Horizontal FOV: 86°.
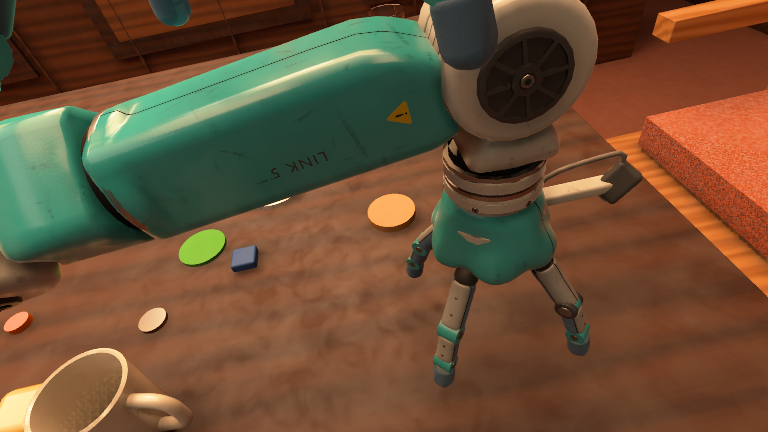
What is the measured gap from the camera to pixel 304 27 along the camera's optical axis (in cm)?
189.5

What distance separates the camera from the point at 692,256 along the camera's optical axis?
0.416 metres

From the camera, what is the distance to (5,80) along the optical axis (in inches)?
71.67

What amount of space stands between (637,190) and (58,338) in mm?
691

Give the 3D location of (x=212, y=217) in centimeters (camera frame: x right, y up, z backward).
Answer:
(-8.6, -0.1, -20.6)

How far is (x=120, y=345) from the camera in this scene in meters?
0.443

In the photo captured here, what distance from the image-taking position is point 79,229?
18.1cm

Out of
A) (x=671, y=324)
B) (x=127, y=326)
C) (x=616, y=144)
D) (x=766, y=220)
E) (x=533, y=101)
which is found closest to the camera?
(x=533, y=101)

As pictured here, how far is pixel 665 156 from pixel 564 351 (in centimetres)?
82.5

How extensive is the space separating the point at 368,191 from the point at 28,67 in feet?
6.776

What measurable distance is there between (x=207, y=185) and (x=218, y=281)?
0.330 meters

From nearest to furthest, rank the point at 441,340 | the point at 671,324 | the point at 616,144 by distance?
the point at 441,340, the point at 671,324, the point at 616,144

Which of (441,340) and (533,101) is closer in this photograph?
(533,101)

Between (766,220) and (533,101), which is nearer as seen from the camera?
(533,101)

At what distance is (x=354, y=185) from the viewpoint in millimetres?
579

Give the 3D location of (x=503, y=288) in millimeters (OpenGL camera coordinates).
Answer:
(123, -74, -422)

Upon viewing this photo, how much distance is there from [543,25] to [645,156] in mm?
1059

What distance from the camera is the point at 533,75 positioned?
169 millimetres

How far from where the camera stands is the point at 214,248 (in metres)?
0.522

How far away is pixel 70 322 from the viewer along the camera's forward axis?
477 mm

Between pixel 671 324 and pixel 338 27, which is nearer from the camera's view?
pixel 338 27

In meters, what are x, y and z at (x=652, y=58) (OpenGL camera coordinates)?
(1.455, 0.853, -2.228)

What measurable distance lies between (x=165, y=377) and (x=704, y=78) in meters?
2.547
